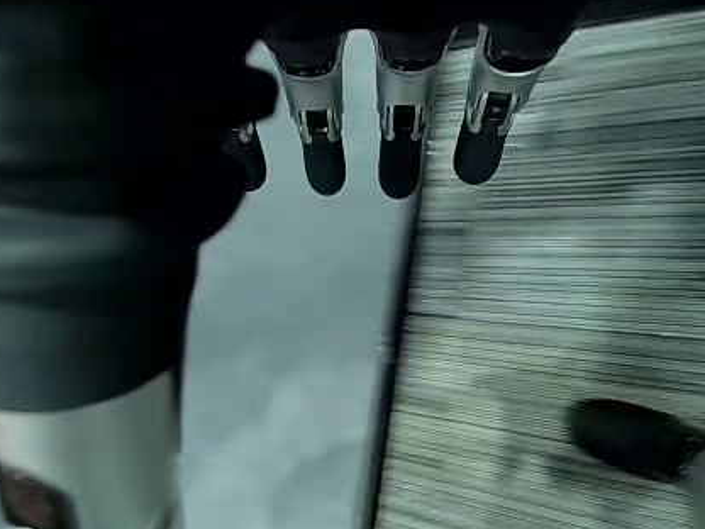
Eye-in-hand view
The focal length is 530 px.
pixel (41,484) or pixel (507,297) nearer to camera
Pixel (41,484)
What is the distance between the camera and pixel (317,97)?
13.5 cm
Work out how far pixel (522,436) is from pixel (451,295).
18.2 cm
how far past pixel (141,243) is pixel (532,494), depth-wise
49.2 cm
